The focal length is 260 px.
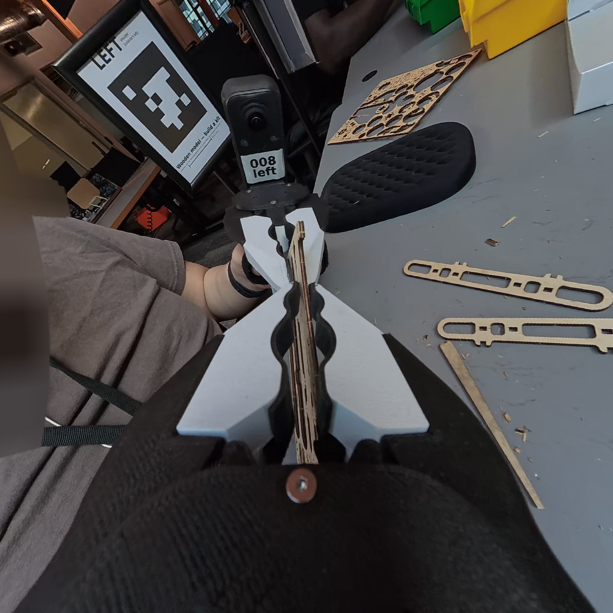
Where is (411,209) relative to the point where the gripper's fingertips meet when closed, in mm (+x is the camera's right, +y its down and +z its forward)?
(113, -91, 122)

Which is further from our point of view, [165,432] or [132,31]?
[132,31]

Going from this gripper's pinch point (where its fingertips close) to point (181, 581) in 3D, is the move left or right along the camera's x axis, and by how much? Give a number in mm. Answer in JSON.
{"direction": "left", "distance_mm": 17}

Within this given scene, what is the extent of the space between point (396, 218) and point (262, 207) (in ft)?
0.494

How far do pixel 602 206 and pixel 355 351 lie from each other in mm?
230

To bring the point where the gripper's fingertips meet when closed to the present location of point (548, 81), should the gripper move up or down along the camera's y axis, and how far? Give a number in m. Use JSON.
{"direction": "up", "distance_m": 0.220}

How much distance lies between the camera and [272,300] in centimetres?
11.6

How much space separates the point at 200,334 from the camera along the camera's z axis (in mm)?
338

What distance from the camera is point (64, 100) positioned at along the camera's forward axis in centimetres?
436.0

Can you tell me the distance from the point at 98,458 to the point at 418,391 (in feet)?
0.932

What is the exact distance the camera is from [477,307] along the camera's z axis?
19.1cm

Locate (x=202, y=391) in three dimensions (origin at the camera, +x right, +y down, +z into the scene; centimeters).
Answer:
(-3.0, 2.4, 7.4)

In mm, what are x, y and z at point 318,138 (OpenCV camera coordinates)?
(33, -467, 715)

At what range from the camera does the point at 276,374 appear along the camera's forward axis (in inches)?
3.11

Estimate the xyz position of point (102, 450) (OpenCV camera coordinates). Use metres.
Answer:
(-0.181, 0.128, 0.228)

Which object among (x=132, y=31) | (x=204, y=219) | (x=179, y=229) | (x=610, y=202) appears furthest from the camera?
(x=179, y=229)

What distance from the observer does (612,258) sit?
16.3 cm

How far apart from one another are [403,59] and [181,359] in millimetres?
683

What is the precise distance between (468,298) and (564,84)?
0.835 ft

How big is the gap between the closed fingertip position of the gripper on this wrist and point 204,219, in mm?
2925

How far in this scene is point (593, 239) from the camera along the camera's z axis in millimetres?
173

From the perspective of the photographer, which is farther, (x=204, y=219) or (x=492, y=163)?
(x=204, y=219)

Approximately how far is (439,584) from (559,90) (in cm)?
40.4

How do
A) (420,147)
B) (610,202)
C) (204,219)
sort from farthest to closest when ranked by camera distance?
1. (204,219)
2. (420,147)
3. (610,202)

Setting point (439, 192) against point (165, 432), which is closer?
point (165, 432)

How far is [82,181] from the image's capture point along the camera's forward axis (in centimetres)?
289.3

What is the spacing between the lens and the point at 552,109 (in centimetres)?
24.6
